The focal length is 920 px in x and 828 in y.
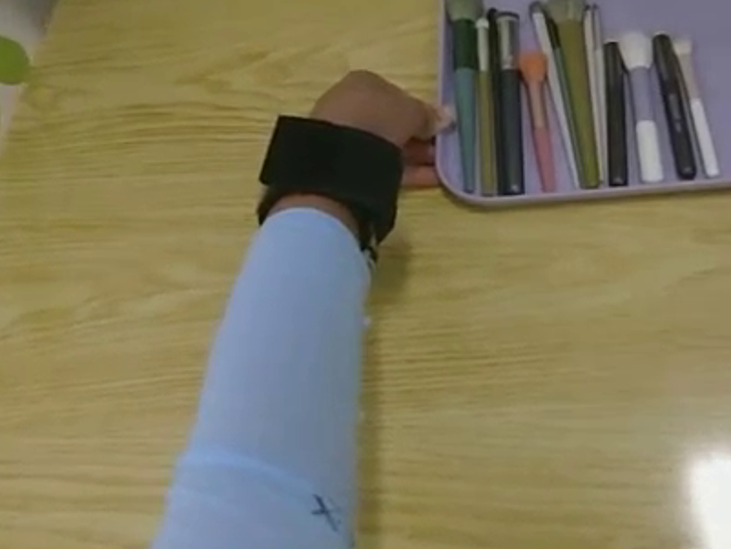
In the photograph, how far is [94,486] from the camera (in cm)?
50.6

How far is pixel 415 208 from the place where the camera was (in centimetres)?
52.8

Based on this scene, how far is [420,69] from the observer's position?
1.904 feet

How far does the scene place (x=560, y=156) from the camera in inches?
20.30

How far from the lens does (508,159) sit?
0.523 m

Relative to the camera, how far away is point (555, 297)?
1.586 feet

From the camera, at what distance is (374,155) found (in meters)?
0.437

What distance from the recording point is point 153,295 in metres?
0.557
